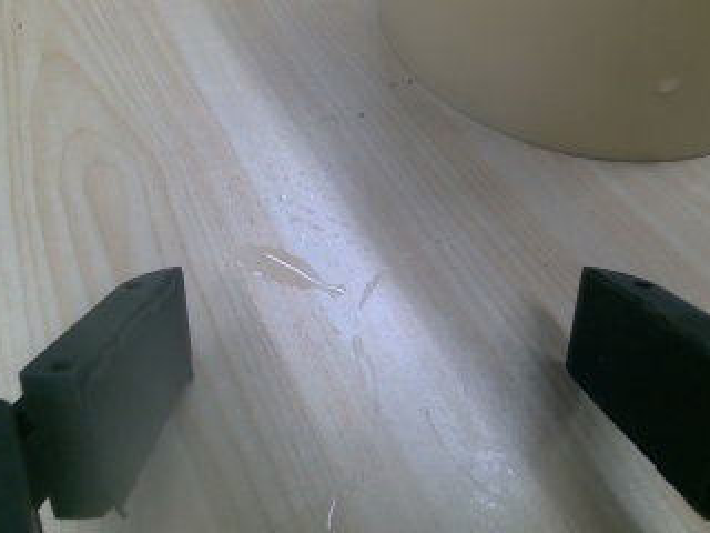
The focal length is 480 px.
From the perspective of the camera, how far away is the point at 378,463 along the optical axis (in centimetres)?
9.3

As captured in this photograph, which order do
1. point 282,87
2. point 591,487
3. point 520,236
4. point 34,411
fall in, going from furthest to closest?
point 282,87 → point 520,236 → point 591,487 → point 34,411

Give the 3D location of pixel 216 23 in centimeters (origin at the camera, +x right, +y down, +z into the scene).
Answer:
(-4.6, -8.0, 15.6)

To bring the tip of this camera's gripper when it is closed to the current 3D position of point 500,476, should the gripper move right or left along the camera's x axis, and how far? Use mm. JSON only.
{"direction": "right", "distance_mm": 23}

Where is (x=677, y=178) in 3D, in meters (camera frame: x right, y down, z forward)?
(0.085, -0.023, 0.129)

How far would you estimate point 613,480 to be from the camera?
0.09 meters

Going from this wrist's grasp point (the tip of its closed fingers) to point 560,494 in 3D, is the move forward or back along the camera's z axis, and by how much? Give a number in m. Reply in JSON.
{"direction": "back", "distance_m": 0.021}

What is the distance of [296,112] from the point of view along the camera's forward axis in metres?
0.14

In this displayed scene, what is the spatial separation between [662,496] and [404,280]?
0.211ft

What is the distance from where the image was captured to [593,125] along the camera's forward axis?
0.12 metres

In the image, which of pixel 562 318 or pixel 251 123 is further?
pixel 251 123

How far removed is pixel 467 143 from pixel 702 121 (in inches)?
2.21

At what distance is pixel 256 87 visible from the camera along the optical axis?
14.2 centimetres

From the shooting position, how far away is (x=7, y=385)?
98 mm

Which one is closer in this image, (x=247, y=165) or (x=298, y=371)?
(x=298, y=371)

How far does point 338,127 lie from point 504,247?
0.06 meters

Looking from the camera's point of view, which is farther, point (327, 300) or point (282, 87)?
point (282, 87)

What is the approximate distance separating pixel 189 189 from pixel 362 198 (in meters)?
0.04

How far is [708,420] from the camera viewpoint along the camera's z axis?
0.07 metres

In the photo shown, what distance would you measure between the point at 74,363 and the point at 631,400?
0.08m

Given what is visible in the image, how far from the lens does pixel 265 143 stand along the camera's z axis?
0.13 meters

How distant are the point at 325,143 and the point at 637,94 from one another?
0.08 meters

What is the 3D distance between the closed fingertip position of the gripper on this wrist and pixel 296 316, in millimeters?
19

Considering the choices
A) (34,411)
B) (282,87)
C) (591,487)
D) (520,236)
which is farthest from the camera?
(282,87)

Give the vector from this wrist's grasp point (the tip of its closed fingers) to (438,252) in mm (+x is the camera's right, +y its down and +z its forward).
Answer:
(15, -10, 4)

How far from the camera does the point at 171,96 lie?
14.0 cm

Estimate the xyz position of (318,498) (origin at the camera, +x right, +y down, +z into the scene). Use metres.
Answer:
(-0.007, 0.044, 0.090)
